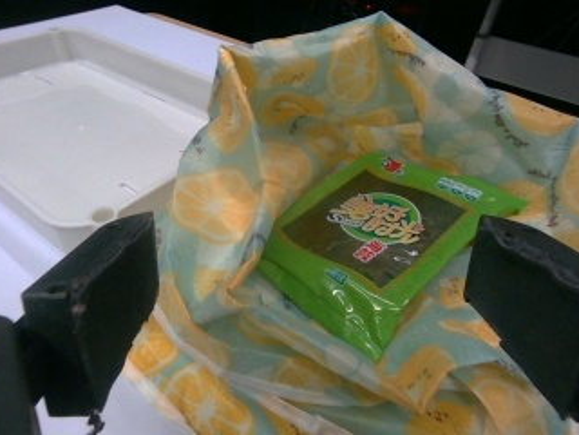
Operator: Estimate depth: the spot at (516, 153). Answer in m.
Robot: Approx. 0.252 metres
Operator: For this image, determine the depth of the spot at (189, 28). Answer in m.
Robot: Approx. 0.636 metres
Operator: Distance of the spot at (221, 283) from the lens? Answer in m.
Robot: Approx. 0.157 metres
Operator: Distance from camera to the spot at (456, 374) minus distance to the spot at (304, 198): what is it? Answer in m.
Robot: Approx. -0.109 metres
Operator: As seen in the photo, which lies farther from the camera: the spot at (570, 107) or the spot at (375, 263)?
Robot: The spot at (570, 107)
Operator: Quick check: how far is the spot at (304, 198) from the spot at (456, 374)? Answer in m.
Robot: Approx. 0.146 metres
